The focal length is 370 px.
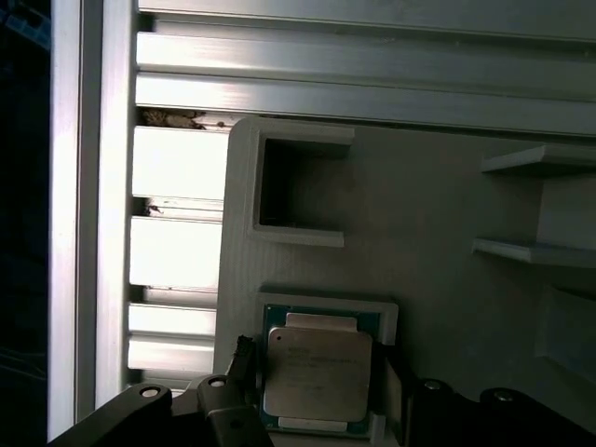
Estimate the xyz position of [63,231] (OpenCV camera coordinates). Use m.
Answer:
(-0.105, 0.000, 0.165)

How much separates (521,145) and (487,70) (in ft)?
0.12

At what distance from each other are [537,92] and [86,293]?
0.727 ft

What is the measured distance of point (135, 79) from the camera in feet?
0.53

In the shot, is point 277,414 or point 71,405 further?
point 71,405

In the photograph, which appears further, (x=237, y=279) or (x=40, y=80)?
(x=40, y=80)

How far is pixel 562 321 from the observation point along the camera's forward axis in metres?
0.15

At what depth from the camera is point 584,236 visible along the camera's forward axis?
132 millimetres

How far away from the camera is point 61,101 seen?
16.0 centimetres

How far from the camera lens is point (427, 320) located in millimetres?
161

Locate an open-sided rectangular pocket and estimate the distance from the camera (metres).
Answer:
[298, 191], 0.157 metres

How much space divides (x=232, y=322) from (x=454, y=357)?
0.10 m

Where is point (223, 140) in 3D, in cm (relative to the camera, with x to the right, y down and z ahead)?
(-3.2, -4.0, 16.2)

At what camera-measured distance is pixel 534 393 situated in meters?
0.16

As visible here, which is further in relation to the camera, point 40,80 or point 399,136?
point 40,80

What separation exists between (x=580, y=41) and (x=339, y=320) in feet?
0.52

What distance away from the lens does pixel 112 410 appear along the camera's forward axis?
0.294 ft

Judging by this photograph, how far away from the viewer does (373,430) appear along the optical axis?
153 millimetres
